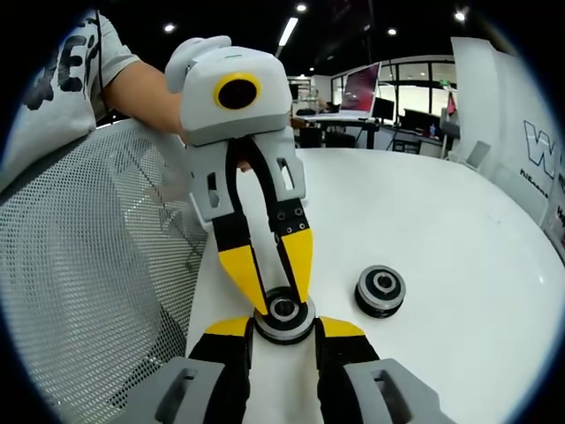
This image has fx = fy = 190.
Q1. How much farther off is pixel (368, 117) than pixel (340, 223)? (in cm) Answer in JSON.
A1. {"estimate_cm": 30.6}

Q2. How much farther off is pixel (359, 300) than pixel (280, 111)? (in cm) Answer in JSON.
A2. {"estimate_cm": 2.0}

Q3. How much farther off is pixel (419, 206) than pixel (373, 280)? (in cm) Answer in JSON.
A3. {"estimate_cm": 13.4}

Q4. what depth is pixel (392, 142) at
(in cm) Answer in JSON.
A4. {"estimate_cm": 166.1}

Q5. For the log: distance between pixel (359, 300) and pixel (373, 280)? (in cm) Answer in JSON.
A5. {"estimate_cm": 1.9}

